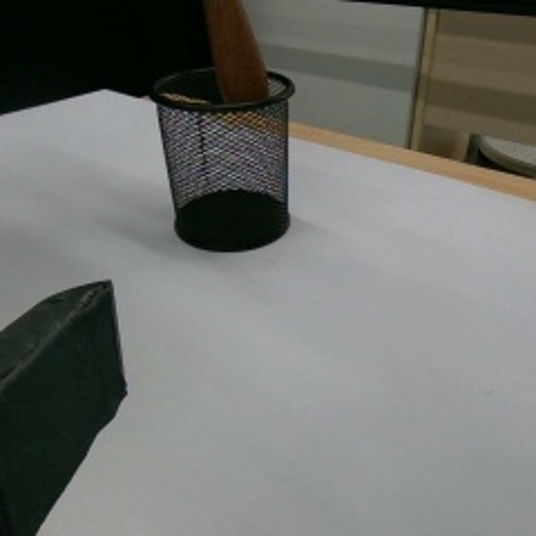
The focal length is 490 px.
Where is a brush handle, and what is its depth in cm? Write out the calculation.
Pixel: (235, 52)
Endpoints: (214, 55), (255, 44)
Apparent size = sqrt((255 - 214)**2 + (55 - 44)**2) = 42 px
Actual size ~ 2.6 cm
Depth = focal length * actual size / apparent size = 490 * 2.6 / 42 = 30.3 cm
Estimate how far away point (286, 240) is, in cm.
33.8
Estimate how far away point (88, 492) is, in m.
0.183
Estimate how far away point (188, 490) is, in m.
0.185
